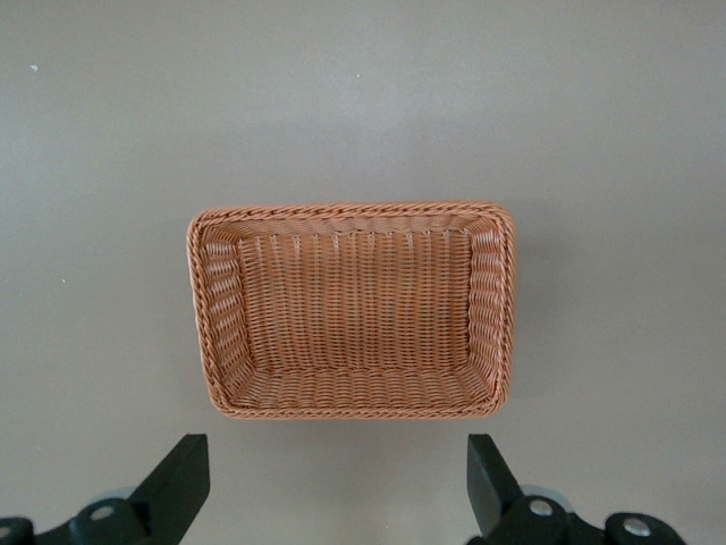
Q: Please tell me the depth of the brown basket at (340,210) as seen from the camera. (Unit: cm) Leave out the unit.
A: 45
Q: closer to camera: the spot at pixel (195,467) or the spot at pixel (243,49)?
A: spot at pixel (195,467)
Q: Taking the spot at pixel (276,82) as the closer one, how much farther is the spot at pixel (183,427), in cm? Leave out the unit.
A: 10
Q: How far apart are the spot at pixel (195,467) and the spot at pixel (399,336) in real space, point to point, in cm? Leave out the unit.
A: 40
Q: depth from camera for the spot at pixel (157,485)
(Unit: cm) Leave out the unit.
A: 12
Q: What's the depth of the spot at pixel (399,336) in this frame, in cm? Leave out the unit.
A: 53
